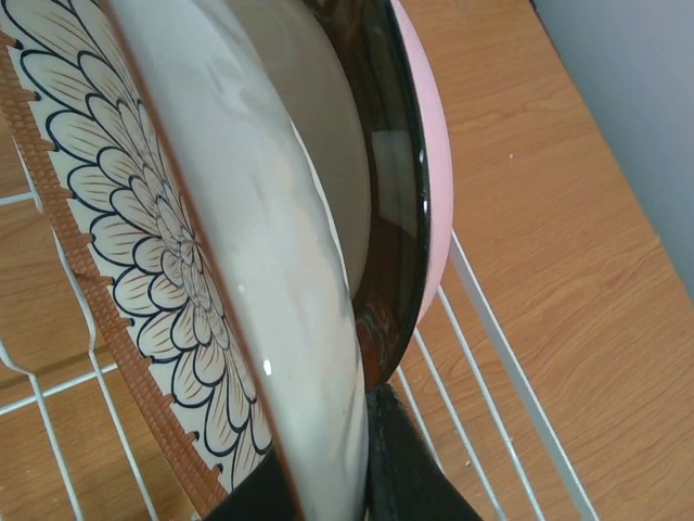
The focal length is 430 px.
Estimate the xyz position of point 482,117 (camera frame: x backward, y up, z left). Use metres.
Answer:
(-0.402, 0.134, -0.129)

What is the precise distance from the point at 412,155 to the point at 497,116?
0.346 metres

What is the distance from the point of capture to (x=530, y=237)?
38.4cm

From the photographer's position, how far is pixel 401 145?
11.2 cm

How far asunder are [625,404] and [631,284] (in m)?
0.114

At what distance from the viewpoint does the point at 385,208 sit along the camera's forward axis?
12.8 centimetres

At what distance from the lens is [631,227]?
1.409ft

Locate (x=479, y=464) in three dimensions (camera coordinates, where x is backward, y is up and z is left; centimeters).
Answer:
(-31.1, -15.2, -9.8)

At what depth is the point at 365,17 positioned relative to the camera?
10.8cm

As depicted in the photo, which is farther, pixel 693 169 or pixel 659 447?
pixel 693 169

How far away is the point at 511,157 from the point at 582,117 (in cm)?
12.2

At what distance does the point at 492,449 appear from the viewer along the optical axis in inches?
12.53

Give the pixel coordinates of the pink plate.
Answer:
(434, 141)

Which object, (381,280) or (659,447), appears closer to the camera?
(381,280)

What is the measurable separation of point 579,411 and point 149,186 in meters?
0.365

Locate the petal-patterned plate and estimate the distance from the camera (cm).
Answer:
[163,217], 18.9 cm

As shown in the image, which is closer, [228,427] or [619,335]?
[228,427]

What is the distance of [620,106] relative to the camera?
0.495 meters

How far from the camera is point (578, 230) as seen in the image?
40.5 centimetres
